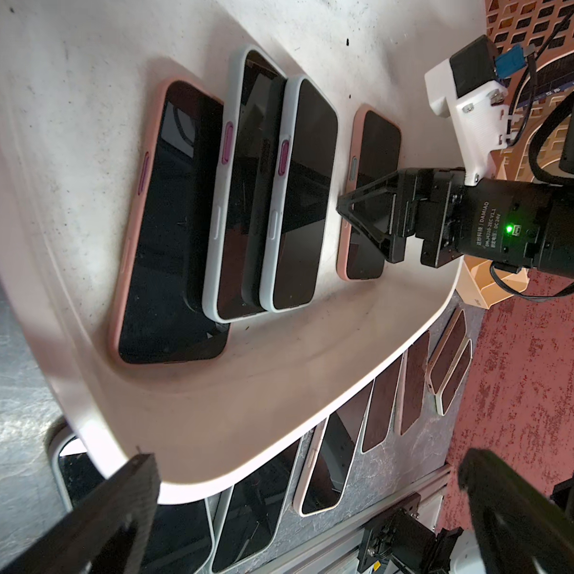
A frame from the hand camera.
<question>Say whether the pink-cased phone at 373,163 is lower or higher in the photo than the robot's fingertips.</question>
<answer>The pink-cased phone at 373,163 is higher in the photo.</answer>
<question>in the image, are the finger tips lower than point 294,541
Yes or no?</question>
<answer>No.</answer>
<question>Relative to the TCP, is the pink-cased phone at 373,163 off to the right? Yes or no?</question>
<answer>yes</answer>
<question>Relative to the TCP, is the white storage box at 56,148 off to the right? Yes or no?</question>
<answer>no</answer>
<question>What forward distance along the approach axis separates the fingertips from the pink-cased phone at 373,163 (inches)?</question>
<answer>About 10.5 inches, forward only.</answer>
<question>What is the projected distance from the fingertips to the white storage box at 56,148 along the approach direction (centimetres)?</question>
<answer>Something like 9.5 centimetres.</answer>
